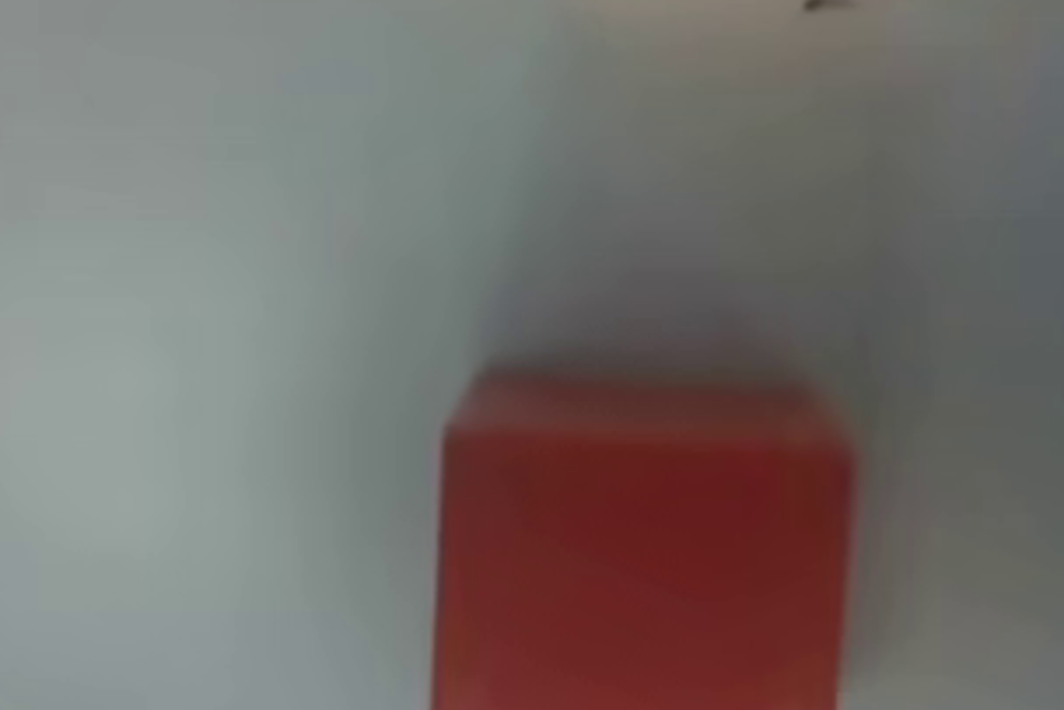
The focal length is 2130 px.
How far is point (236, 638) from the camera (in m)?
0.242
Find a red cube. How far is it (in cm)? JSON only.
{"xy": [638, 652], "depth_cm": 19.8}
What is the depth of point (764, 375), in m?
0.236
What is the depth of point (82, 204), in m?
0.237
